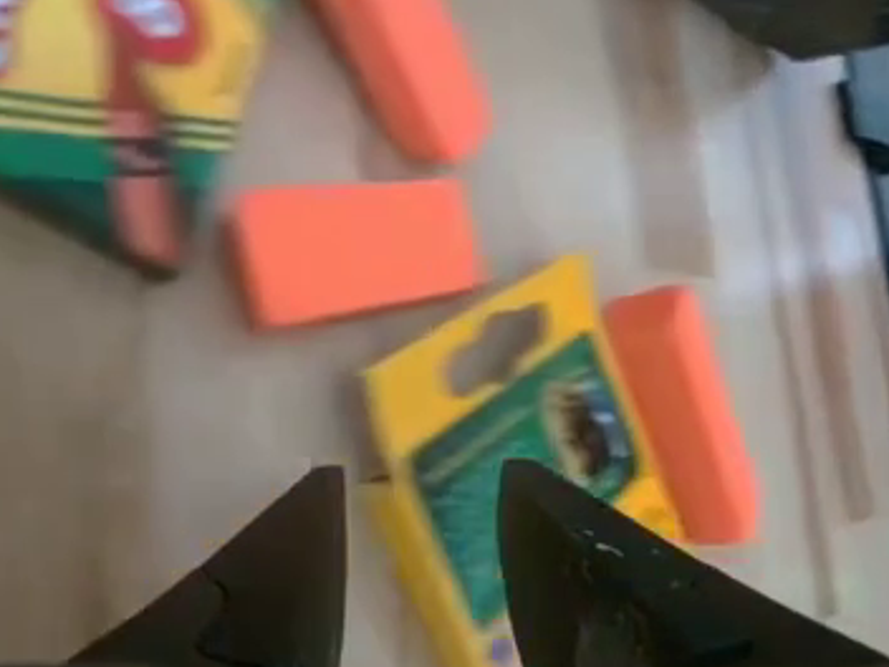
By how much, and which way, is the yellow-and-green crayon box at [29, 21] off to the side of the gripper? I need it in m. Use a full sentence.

The left-right offset of the yellow-and-green crayon box at [29, 21] with respect to the end effector is 0.053 metres to the left.

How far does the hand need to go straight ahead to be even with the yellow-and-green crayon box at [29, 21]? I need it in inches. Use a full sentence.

Looking down the gripper's axis, the fingertips are behind the yellow-and-green crayon box at [29, 21] by 0.7 inches.

